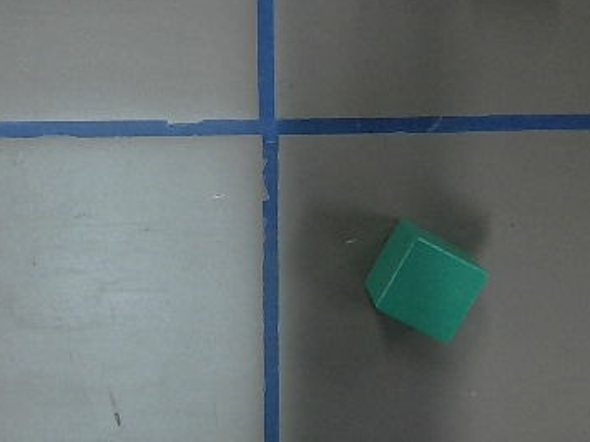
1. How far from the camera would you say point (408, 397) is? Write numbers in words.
twenty-one inches
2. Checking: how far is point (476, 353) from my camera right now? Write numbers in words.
twenty inches
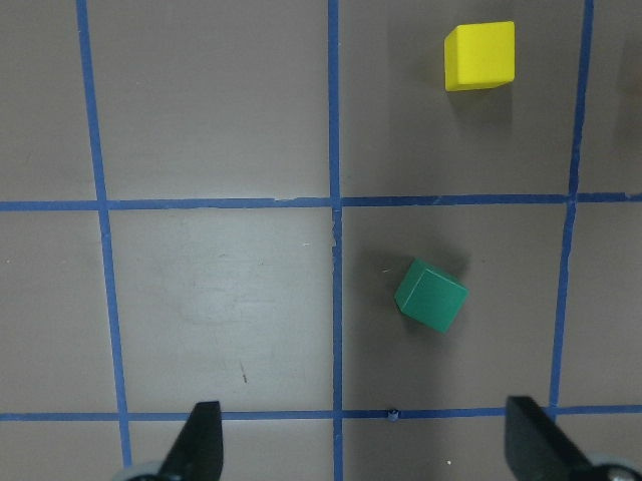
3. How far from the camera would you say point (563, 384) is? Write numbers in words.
twenty inches
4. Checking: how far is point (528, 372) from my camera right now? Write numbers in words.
twenty inches
